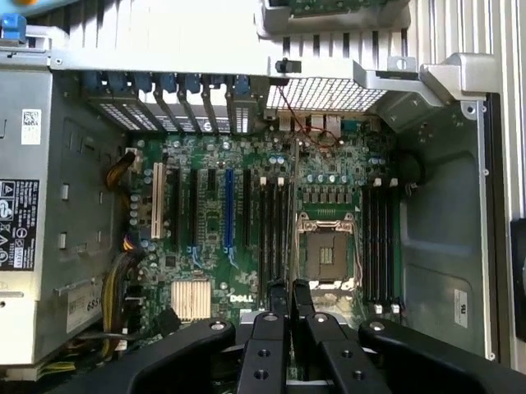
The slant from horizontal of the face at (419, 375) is 64 deg.
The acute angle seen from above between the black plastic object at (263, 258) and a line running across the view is 90 deg.
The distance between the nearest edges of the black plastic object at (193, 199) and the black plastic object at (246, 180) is 5 cm.
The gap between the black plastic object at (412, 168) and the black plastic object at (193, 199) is 24 cm.
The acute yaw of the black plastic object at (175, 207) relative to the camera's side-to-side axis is 89 deg.
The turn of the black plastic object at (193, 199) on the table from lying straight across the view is 89 deg.
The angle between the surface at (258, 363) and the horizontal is 80 deg.
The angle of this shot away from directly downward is 9 deg.
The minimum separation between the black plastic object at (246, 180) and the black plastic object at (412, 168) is 18 cm.
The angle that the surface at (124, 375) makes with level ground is 79 deg.
